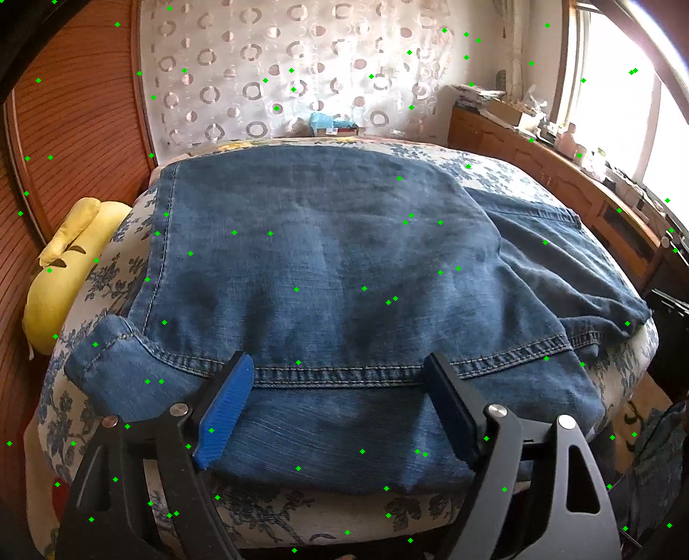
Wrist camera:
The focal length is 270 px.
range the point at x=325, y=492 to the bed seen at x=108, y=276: 9 in
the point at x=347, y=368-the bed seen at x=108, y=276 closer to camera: The point at x=347, y=368
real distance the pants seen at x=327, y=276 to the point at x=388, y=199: 3 in
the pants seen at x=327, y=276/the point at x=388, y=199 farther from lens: The point at x=388, y=199
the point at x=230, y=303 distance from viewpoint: 5 in
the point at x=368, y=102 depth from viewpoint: 64 in
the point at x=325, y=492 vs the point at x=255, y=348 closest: The point at x=325, y=492
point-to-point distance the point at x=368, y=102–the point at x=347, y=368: 82 in
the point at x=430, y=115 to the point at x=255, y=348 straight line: 89 in
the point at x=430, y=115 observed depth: 67 in
